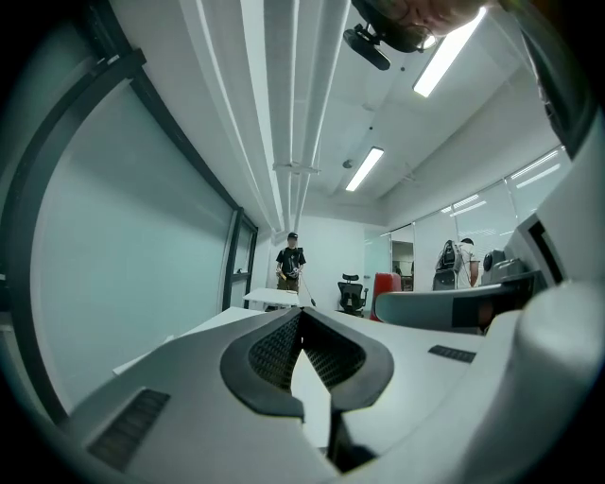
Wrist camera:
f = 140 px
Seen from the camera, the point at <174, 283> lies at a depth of 79 centimeters.
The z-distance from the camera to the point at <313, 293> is 347 centimeters.
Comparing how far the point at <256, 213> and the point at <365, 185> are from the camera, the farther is the point at <365, 185>.
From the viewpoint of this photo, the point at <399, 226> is 347 centimeters away.
